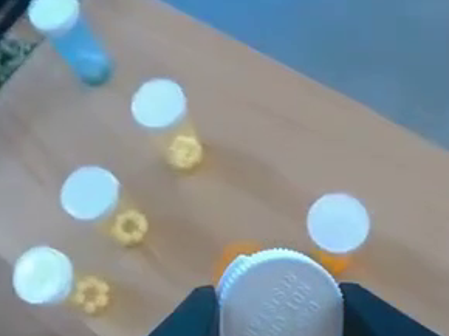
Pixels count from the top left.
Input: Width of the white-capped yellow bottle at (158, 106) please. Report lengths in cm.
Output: around 2.1cm
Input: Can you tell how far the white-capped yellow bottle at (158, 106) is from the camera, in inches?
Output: around 9.6in
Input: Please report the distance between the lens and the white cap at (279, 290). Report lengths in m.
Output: around 0.101m
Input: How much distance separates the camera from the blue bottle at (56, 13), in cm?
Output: around 26.9cm
